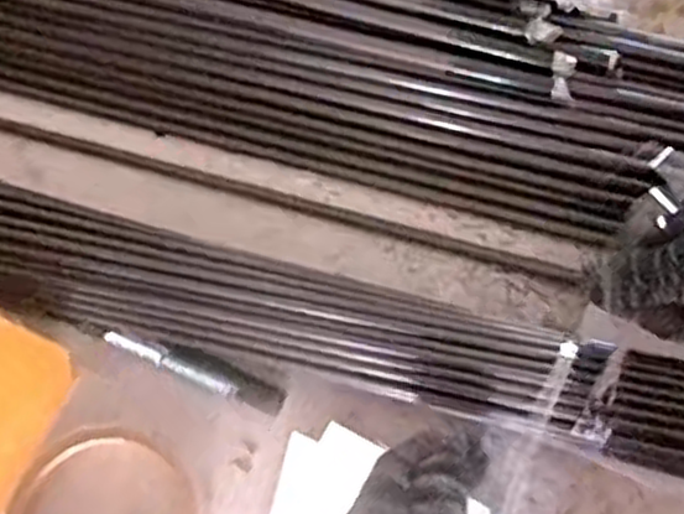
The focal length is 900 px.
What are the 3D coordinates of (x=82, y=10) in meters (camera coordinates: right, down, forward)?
(-0.153, -0.147, 0.548)

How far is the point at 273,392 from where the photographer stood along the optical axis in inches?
19.19

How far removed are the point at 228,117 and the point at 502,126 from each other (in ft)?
0.53

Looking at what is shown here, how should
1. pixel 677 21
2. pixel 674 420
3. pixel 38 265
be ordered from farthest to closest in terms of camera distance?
pixel 677 21
pixel 38 265
pixel 674 420

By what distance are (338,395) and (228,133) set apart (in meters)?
0.17

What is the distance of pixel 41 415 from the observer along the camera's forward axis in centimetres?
39.0

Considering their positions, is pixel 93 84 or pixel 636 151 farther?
pixel 93 84

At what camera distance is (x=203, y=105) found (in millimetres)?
536

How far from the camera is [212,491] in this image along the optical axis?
0.49 metres

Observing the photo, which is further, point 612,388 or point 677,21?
point 677,21

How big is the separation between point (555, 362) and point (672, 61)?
0.621 feet

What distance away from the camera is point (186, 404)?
49.7 centimetres

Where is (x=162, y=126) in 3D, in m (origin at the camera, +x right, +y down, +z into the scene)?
(-0.104, -0.077, 0.538)

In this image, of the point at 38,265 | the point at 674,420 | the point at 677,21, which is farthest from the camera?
the point at 677,21

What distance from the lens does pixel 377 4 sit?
20.15 inches

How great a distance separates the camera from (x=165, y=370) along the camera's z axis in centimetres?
49.7

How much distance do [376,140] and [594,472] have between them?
0.722 feet

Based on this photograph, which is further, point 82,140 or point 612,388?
point 82,140

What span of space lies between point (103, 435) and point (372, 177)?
0.642ft

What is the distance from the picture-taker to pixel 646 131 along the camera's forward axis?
487 mm

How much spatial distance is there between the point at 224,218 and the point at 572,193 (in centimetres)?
19.8

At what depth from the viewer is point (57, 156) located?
537 millimetres

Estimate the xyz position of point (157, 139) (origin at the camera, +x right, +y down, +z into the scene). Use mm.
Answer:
(-106, -69, 537)
